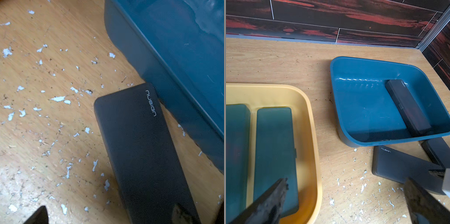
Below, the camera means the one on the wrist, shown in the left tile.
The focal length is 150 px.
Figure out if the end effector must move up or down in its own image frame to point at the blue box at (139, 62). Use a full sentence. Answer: In my own camera frame, to point at the blue box at (139, 62) I have to go up.
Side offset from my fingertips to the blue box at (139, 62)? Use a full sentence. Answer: Relative to the jaws, the side-to-side position of the blue box at (139, 62) is 1.2 in to the right.
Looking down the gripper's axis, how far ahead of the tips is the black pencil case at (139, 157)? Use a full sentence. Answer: Looking down the gripper's axis, the fingertips are behind the black pencil case at (139, 157) by 2.5 in.
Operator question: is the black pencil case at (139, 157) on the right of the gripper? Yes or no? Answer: yes
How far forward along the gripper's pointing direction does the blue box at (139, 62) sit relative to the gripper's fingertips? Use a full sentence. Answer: The axial distance from the jaws to the blue box at (139, 62) is 4.5 in.
